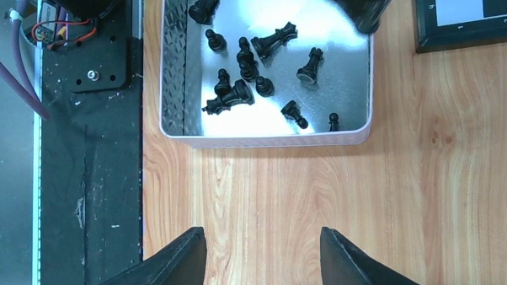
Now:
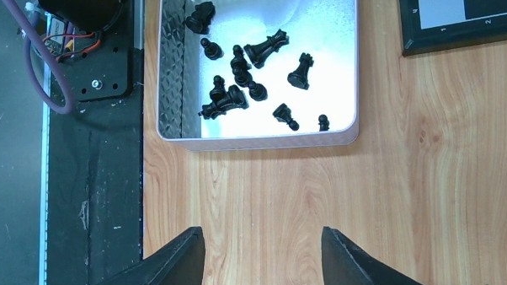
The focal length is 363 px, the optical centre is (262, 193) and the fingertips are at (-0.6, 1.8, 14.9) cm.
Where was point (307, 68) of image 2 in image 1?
[317, 64]
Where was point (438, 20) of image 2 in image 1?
[455, 17]
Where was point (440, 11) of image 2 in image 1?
[457, 7]
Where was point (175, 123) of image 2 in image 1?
[177, 118]
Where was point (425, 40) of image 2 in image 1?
[441, 38]
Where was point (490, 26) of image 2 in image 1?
out of view
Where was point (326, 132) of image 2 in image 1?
[338, 133]
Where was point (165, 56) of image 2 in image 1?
[167, 47]
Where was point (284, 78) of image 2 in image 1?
[294, 74]
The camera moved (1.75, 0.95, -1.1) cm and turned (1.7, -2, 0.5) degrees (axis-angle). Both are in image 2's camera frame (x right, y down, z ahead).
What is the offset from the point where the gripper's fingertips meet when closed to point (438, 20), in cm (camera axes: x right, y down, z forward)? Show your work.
In image 1: (455, 17)
Lens distortion: small
With the camera's turn undone = (455, 17) rotated by (-1.7, 2, -0.5) degrees = (467, 25)
Disparity in x = 467 - 438 = 29 px
Pixels from centre = 467 - 262 = 205 px
Depth = (focal length × move right - pixels from centre × move ahead) / disparity = (363 × 1.75 - 205 × (-1.1)) / 29 = (635.25 - (-225.5)) / 29 = 860.75 / 29 = 29.7 cm
Right of the camera ≈ 14.6 cm
Down from the camera ≈ -14.3 cm
From the fingertips = (right, down, depth) - fingertips = (14.6, -14.3, 29.7) - (-0.6, 1.8, 14.9) = (15.2, -16.1, 14.8) cm
Between the fingers? no
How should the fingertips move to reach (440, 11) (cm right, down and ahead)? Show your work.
In image 1: (457, 7)
Lens distortion: small
With the camera's turn undone = (457, 7) rotated by (-1.7, 2, -0.5) degrees = (469, 15)
Disparity in x = 469 - 440 = 29 px
Pixels from centre = 469 - 262 = 207 px
Depth = (focal length × move right - pixels from centre × move ahead) / disparity = (363 × 1.75 - 207 × (-1.1)) / 29 = (635.25 - (-227.7)) / 29 = 862.95 / 29 = 29.8 cm
Right of the camera ≈ 14.8 cm
Down from the camera ≈ -15.2 cm
From the fingertips = (right, down, depth) - fingertips = (14.8, -15.2, 29.8) - (-0.6, 1.8, 14.9) = (15.4, -17.0, 14.9) cm
Between the fingers? no
